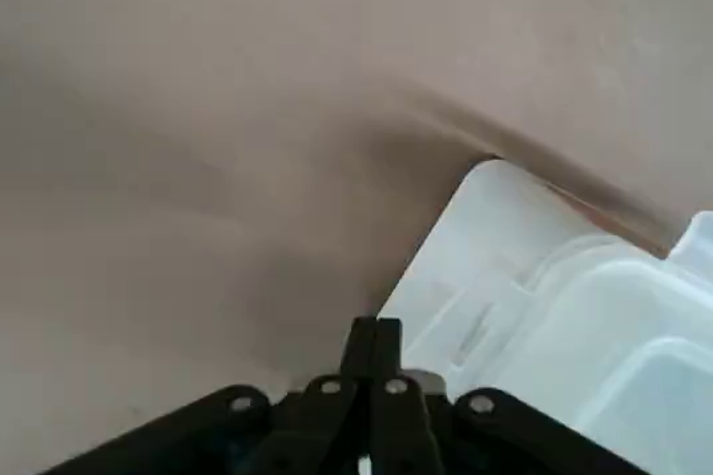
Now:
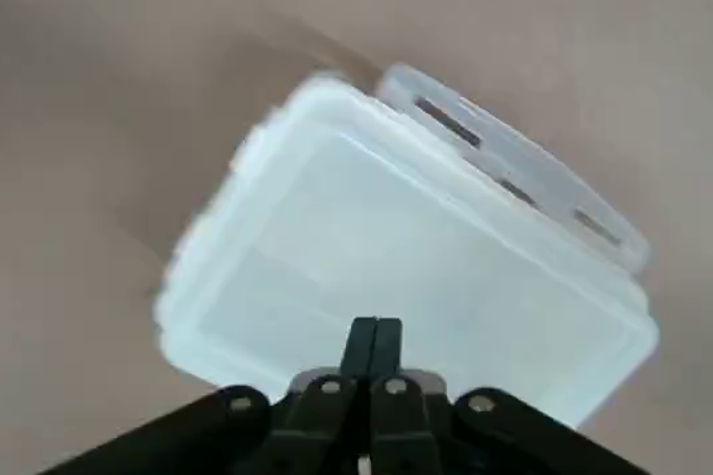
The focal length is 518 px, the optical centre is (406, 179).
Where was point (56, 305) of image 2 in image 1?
hidden
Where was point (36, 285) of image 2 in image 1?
hidden
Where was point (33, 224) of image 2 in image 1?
[162, 379]
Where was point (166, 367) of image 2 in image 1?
out of view
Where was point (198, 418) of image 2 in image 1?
on the gripper
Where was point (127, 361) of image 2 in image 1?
out of view
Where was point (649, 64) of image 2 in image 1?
out of view
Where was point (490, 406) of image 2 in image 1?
on the gripper
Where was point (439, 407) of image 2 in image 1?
on the gripper
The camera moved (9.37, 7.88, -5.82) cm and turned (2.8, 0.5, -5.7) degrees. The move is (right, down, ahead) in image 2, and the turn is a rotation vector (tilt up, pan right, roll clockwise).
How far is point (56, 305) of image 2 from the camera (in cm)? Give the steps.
Same point in image 1: hidden, so can't triangulate
Depth ~ 34.7 cm
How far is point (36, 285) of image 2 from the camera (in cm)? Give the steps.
Same point in image 1: hidden, so can't triangulate
Depth ~ 34.1 cm
